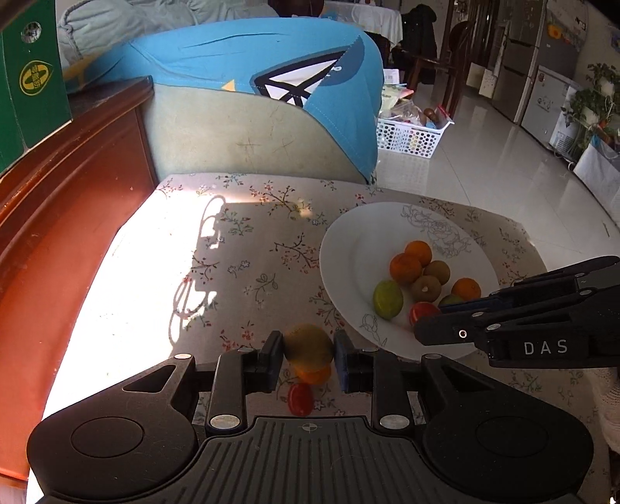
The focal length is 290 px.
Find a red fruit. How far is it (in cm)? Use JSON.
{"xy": [300, 399], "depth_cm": 19.8}
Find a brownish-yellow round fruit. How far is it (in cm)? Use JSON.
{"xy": [309, 346], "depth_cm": 13.6}
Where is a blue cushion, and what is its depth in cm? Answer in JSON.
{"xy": [252, 70], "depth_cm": 27.8}
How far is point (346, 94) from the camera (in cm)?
29.6
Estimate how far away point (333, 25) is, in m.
0.244
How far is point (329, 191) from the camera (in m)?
0.368
